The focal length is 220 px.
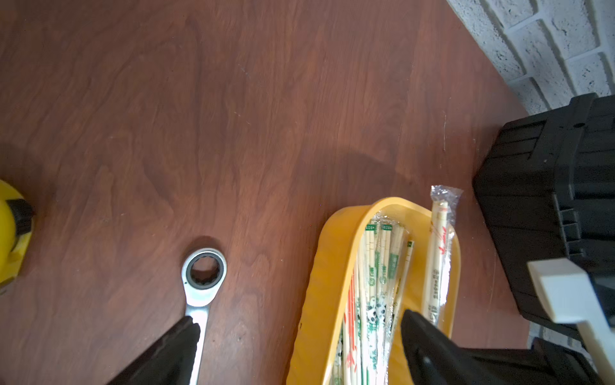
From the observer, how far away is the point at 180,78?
0.160 m

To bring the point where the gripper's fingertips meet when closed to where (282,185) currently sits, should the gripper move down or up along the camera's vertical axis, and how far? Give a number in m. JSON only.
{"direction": "up", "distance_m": 0.059}

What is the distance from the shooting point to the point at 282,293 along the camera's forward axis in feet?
0.664

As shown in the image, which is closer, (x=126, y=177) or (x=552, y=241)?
(x=126, y=177)

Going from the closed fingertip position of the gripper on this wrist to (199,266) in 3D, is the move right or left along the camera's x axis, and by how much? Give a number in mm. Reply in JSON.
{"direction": "left", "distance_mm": 81}

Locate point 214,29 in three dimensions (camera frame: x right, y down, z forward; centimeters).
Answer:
(-7.1, -12.3, 17.1)

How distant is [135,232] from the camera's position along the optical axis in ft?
0.484

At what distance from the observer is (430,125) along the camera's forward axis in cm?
31.7

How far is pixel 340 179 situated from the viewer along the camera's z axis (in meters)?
0.235

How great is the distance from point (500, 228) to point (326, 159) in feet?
1.252

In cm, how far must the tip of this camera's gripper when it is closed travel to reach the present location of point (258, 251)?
10.3

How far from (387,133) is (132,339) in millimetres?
305

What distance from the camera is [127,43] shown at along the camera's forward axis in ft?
0.475

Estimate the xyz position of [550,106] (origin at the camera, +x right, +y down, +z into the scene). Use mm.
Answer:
(609, -207, 531)

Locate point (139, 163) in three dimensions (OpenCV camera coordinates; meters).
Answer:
(-0.113, -0.020, 0.149)

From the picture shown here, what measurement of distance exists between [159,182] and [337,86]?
0.190 m

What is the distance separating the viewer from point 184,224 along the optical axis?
0.162 metres

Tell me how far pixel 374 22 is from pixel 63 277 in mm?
359

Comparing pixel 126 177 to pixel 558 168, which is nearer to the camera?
pixel 126 177

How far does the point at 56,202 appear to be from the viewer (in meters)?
0.129

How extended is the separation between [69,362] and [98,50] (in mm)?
184

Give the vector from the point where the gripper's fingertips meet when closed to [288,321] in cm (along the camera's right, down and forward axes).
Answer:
(-1.5, 6.2, 11.0)

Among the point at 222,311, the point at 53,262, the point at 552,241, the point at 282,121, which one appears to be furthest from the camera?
the point at 552,241

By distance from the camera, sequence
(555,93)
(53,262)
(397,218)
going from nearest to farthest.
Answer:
(53,262)
(397,218)
(555,93)

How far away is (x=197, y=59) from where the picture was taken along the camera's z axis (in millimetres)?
166

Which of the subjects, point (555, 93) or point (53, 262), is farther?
point (555, 93)

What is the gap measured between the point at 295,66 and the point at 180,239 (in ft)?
0.576
